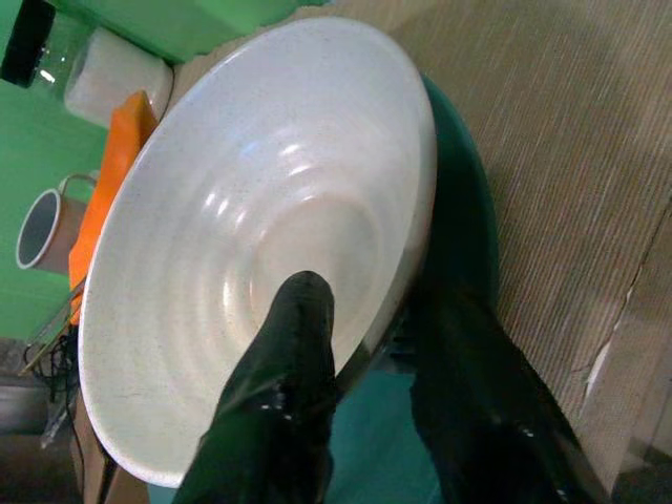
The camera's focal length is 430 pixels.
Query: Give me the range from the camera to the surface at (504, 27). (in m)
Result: approximately 0.166 m
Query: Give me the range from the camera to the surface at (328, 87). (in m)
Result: approximately 0.152 m
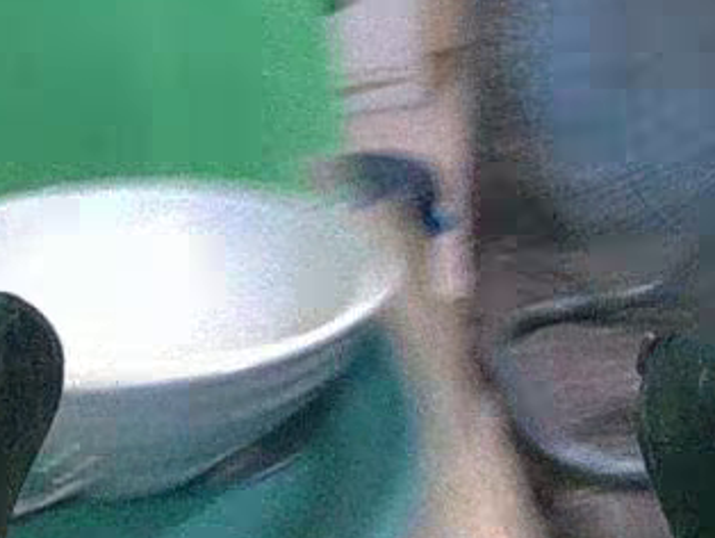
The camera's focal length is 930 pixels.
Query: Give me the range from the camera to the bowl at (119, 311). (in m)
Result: approximately 0.299 m
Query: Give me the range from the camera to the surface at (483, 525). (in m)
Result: approximately 0.259 m
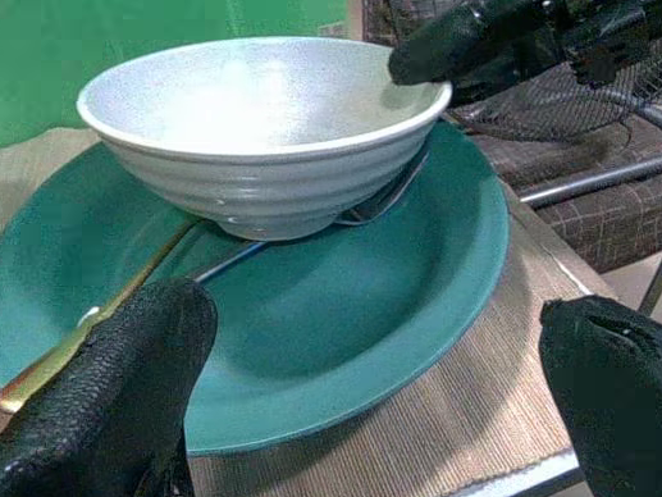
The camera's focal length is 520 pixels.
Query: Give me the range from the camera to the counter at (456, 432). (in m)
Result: approximately 0.173 m
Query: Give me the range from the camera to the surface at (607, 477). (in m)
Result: approximately 0.078 m
